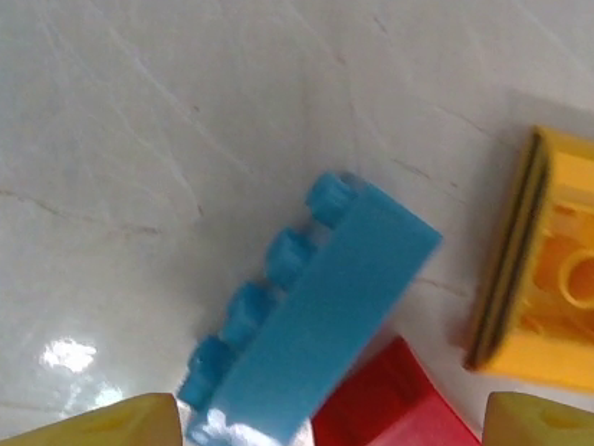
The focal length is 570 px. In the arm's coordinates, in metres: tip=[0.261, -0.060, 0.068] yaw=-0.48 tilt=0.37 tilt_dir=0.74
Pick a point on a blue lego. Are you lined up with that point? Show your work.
Blue lego: at (308, 324)
Going straight down, the gripper lands at: (316, 372)
Error right in the image ≈ -0.001 m
Error up in the image ≈ 0.009 m
Image right, in the arm's axes = (cos(yaw), sin(yaw)) = (cos(-0.48), sin(-0.48)) = (0.887, -0.462)
Image up, in the arm's axes = (-sin(yaw), cos(yaw)) = (0.462, 0.887)
Move = error right × image right + error up × image up = -0.001 × (0.887, -0.462) + 0.009 × (0.462, 0.887) = (0.003, 0.008) m
New position = tip + move = (0.261, -0.060) + (0.003, 0.008) = (0.264, -0.052) m
Distance to move = √(0.003² + 0.008²) = 0.009 m
Lined up (within 0.02 m)? 0.009 < 0.02, so yes
